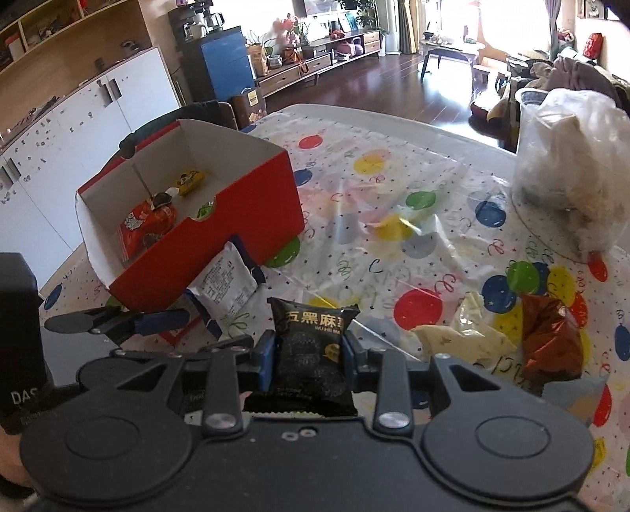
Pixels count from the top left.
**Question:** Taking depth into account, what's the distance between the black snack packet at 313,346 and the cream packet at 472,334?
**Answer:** approximately 14.0 cm

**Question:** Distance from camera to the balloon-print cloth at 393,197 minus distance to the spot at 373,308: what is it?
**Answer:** approximately 9.0 cm

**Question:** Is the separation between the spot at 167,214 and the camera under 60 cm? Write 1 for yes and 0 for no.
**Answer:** 1

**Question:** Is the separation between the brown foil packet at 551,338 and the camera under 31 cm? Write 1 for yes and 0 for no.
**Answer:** 1

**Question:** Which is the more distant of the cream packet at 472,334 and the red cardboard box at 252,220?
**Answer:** the red cardboard box

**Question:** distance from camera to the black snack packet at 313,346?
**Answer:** approximately 12.6 cm

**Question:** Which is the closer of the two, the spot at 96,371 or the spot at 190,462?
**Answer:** the spot at 190,462

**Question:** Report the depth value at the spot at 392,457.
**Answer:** approximately 4.6 cm

